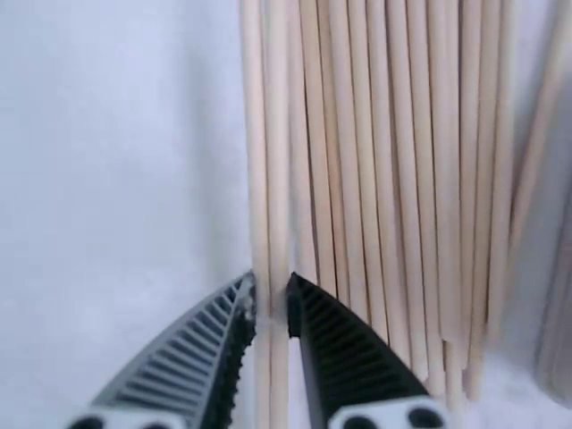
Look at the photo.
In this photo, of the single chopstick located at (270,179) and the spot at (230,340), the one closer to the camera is the spot at (230,340).
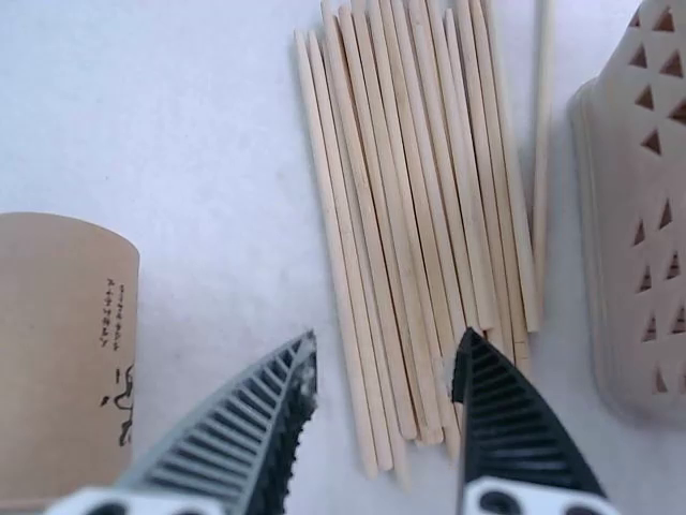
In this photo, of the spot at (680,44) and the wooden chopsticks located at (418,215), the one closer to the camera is the spot at (680,44).
